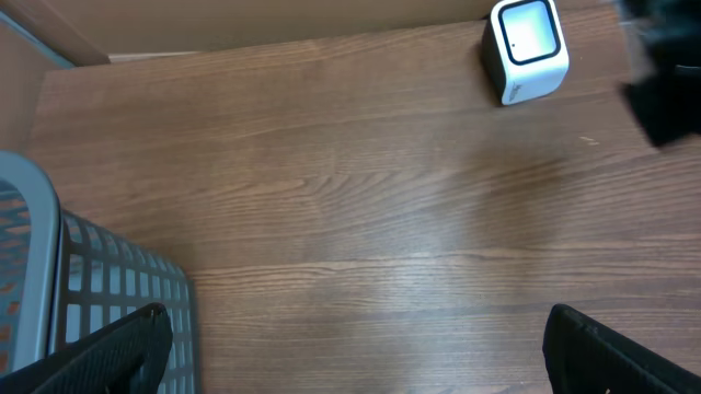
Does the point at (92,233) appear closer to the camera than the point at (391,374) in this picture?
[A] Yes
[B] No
A
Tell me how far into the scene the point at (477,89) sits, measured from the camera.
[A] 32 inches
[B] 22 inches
B
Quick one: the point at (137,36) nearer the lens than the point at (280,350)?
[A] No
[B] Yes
A
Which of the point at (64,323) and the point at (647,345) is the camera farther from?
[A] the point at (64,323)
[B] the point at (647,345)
B
